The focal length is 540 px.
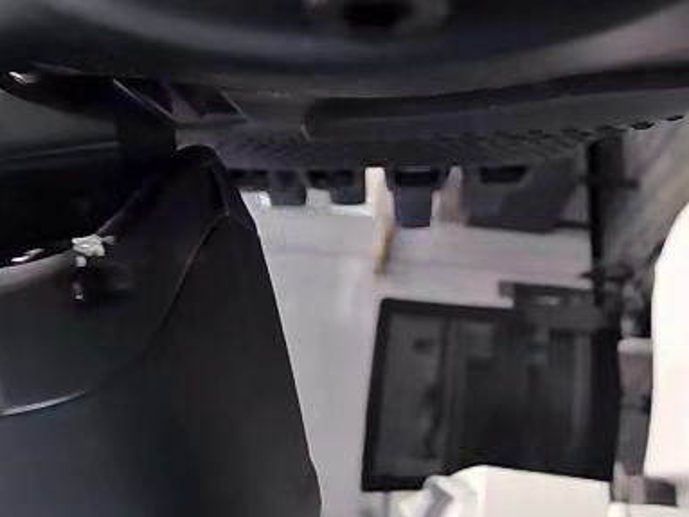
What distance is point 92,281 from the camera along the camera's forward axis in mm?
52

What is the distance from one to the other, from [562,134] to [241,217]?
44mm

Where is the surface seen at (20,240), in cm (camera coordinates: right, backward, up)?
(-3.6, -6.0, 0.2)

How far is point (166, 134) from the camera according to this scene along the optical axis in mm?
65

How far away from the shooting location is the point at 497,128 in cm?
6.9

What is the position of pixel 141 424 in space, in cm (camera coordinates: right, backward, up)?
(-2.2, -5.8, -1.8)

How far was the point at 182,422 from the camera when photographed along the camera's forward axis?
0.062 m

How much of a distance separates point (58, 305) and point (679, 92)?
67 millimetres

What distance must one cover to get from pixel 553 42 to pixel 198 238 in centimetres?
4.2

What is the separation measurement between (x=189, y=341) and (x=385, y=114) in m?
0.035

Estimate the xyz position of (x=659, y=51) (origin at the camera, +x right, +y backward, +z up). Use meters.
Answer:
(0.029, -0.052, 0.019)

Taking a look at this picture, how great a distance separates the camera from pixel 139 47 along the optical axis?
1.94 inches

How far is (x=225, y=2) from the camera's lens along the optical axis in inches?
1.80

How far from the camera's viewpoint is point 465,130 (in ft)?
0.231

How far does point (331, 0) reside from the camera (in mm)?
43

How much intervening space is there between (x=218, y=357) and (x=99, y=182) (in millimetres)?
25

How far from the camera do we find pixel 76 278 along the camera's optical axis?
0.051m
